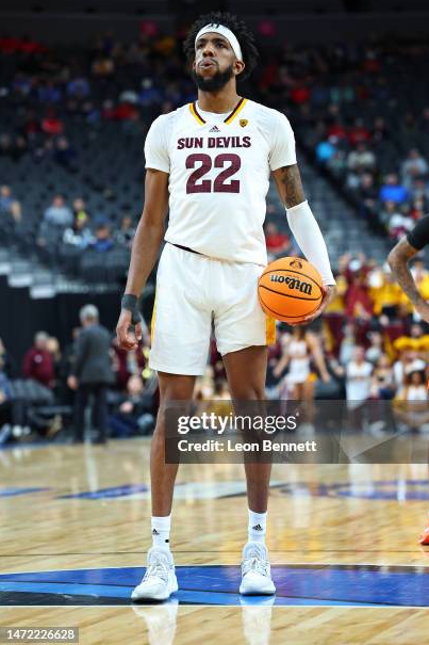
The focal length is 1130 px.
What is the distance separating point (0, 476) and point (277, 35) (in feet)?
64.3

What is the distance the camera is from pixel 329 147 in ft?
73.7

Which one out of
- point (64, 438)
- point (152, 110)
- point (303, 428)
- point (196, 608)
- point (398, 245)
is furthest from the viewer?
point (152, 110)

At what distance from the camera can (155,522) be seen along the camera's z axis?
4.40 meters

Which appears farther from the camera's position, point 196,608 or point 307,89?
point 307,89

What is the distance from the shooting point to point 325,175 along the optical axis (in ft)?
73.4

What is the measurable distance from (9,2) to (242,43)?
24064mm

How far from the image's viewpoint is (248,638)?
357 centimetres

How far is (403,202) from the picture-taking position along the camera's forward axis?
20374 mm

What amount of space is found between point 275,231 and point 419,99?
27.7ft

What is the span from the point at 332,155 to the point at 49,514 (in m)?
16.1

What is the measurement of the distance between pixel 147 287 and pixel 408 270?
12.1 metres

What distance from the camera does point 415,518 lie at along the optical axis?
6604 mm

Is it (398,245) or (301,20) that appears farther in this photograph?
(301,20)

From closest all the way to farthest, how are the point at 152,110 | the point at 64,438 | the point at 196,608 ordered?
the point at 196,608, the point at 64,438, the point at 152,110

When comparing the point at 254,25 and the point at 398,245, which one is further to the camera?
the point at 254,25

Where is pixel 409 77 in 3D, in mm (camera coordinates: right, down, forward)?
(4320, -5430, 25157)

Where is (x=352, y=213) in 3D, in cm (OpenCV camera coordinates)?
(258, -202, 2114)

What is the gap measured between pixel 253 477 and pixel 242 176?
1.19 m

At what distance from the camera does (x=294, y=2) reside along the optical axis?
92.5 ft

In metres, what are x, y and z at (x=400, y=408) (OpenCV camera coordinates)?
(2.33, 1.08, 14.17)

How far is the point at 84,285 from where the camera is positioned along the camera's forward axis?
17720mm

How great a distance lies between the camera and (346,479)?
9600 mm
